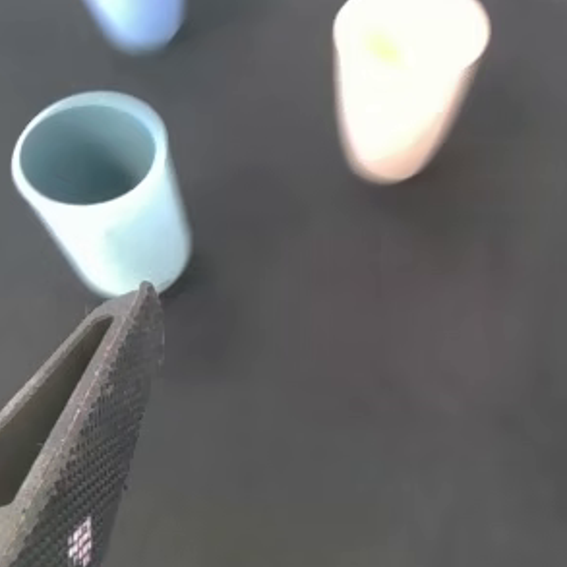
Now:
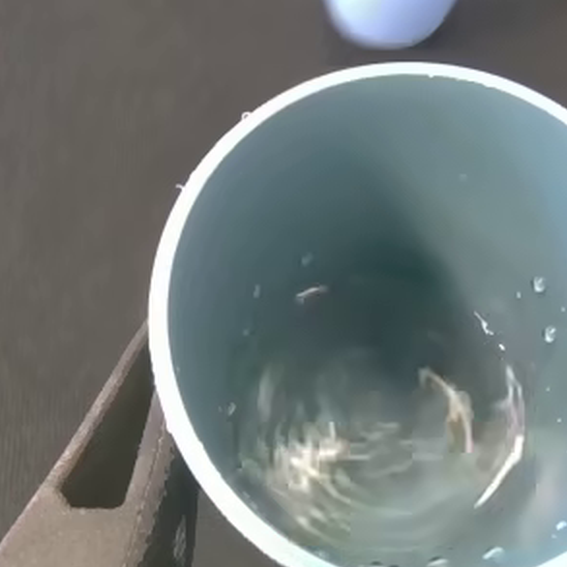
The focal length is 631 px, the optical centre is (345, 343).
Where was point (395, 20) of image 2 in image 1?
[150, 20]
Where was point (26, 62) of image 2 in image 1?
out of view
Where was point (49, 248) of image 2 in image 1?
out of view
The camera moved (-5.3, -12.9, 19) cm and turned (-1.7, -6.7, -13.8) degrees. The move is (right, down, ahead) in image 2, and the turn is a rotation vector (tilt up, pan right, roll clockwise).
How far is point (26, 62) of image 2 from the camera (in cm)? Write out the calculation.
Same point in image 1: out of view, so can't triangulate
Depth ≈ 27.4 cm
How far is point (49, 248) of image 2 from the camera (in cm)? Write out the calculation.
Same point in image 1: out of view, so can't triangulate
Depth ≈ 23.8 cm
